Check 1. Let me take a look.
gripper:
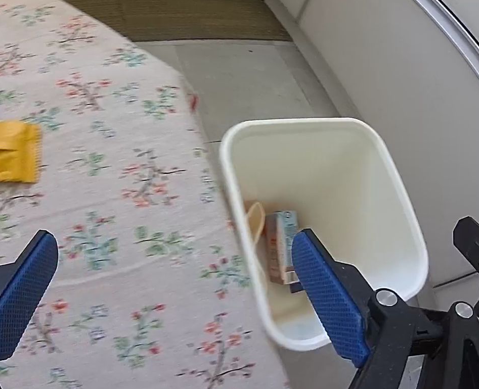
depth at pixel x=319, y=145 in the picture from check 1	0.378m.
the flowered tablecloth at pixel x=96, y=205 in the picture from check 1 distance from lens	0.229m.
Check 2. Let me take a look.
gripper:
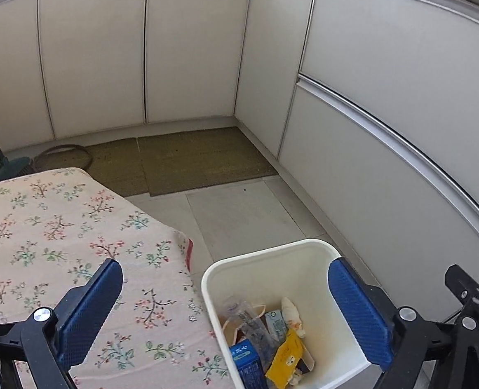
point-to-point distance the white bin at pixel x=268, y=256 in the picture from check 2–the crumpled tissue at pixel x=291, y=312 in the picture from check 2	0.190m.
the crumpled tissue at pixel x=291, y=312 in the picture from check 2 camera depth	0.475m.
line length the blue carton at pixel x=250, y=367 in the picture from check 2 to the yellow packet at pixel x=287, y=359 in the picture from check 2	0.078m.
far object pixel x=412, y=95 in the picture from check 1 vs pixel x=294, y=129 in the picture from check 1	Pixel x=412, y=95 in the picture from check 1.
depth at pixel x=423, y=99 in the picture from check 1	0.493m.
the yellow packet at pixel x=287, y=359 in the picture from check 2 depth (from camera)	0.395m.
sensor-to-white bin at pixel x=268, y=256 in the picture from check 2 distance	0.374m.
